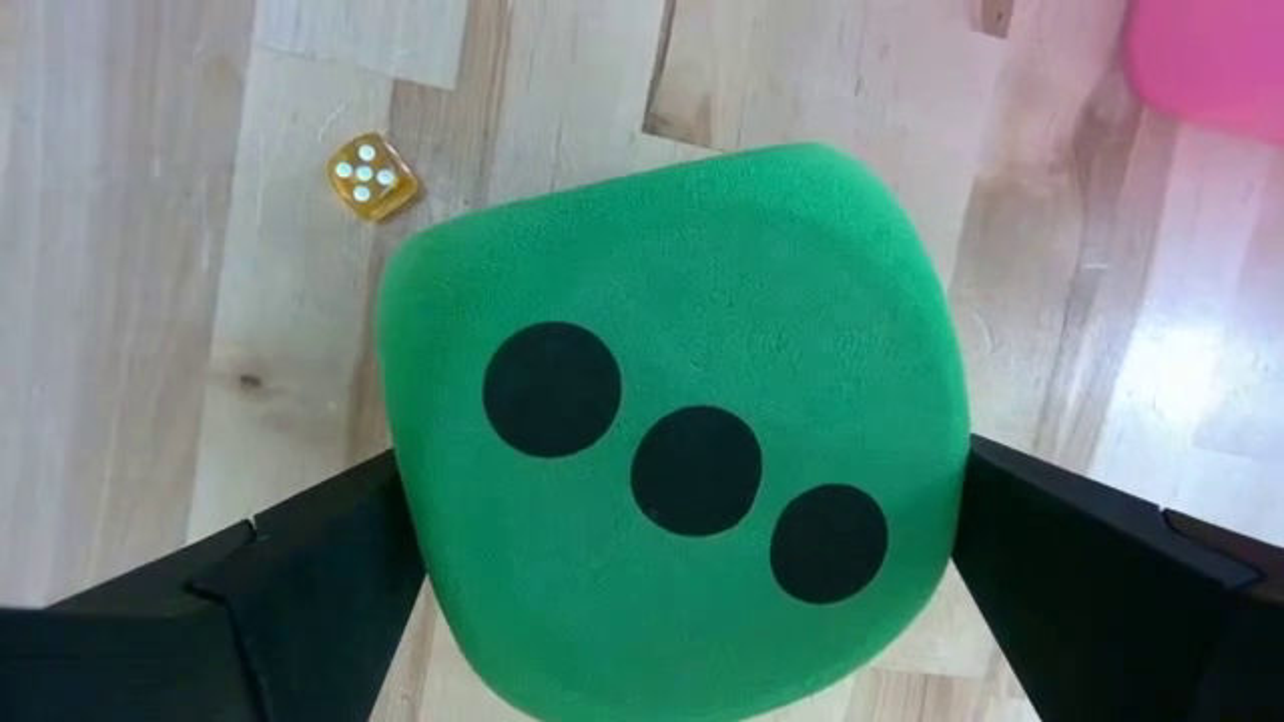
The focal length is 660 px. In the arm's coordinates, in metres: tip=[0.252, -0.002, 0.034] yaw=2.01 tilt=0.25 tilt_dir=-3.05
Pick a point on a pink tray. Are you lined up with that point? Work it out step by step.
Pink tray: at (1206, 43)
Where the gripper would land: (703, 469)
Error right in the image ~ 0.140 m
Error up in the image ~ 0.091 m
Image right, in the arm's axes = (cos(yaw), sin(yaw)) = (cos(2.01), sin(2.01)) = (-0.425, 0.905)
Image up, in the arm's axes = (-sin(yaw), cos(yaw)) = (-0.905, -0.425)
Move = error right * image right + error up * image up = 0.140 * (-0.425, 0.905) + 0.091 * (-0.905, -0.425) = (-0.142, 0.088) m
Goal = tip + move = (0.252, -0.002) + (-0.142, 0.088) = (0.110, 0.086) m
Distance to move = sqrt((-0.142)**2 + 0.088**2) = 0.167 m
Lined up (within 0.02 m)? 0.167 >= 0.02, so no
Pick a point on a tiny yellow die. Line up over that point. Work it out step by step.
Tiny yellow die: at (372, 177)
Where the gripper would land: (703, 469)
Error right in the image ~ -0.064 m
Error up in the image ~ 0.052 m
Image right, in the arm's axes = (cos(yaw), sin(yaw)) = (cos(2.01), sin(2.01)) = (-0.425, 0.905)
Image up, in the arm's axes = (-sin(yaw), cos(yaw)) = (-0.905, -0.425)
Move = error right * image right + error up * image up = -0.064 * (-0.425, 0.905) + 0.052 * (-0.905, -0.425) = (-0.020, -0.080) m
Goal = tip + move = (0.252, -0.002) + (-0.020, -0.080) = (0.232, -0.082) m
Distance to move = sqrt((-0.020)**2 + (-0.080)**2) = 0.082 m
Lined up to begin with (within 0.02 m)? 0.082 >= 0.02, so no
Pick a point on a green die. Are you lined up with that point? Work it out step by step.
Green die: at (671, 349)
Where the gripper would land: (703, 469)
Error right in the image ~ -0.009 m
Error up in the image ~ 0.022 m
Image right, in the arm's axes = (cos(yaw), sin(yaw)) = (cos(2.01), sin(2.01)) = (-0.425, 0.905)
Image up, in the arm's axes = (-sin(yaw), cos(yaw)) = (-0.905, -0.425)
Move = error right * image right + error up * image up = -0.009 * (-0.425, 0.905) + 0.022 * (-0.905, -0.425) = (-0.016, -0.017) m
Goal = tip + move = (0.252, -0.002) + (-0.016, -0.017) = (0.236, -0.019) m
Distance to move = sqrt((-0.016)**2 + (-0.017)**2) = 0.023 m
Lined up (within 0.02 m)? 0.023 >= 0.02, so no
